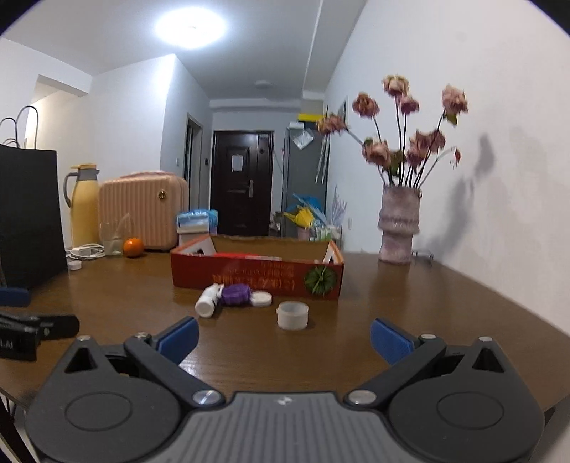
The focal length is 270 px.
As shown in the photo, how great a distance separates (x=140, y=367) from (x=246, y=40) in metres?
3.337

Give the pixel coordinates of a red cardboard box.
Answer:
(257, 280)

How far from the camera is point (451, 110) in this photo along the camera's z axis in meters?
0.514

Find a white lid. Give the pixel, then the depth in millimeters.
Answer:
(260, 299), 444 millimeters

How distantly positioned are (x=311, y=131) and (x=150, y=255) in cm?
295.8

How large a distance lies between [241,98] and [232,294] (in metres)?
4.921

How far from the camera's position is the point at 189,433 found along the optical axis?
0.138 ft

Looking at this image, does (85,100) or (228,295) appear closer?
(228,295)

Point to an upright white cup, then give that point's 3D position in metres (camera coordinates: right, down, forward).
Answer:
(292, 315), at (0.009, 0.080, 0.367)

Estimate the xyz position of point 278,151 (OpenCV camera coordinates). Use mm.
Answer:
(-147, -2030, 4773)

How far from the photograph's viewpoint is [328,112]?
309.3cm

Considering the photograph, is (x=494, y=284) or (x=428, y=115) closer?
(x=494, y=284)

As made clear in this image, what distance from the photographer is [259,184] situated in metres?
4.933

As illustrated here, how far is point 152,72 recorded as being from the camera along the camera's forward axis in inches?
93.91

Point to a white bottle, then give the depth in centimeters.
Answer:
[208,301], 38.3 centimeters

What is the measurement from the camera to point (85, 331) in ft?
0.962

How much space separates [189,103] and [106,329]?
3974 millimetres

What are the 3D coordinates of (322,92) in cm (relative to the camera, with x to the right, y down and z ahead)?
(54.4, -251.1, 345.0)

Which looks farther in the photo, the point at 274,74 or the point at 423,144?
the point at 274,74

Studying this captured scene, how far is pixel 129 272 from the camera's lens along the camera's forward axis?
1.821ft

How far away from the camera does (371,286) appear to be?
22.07 inches
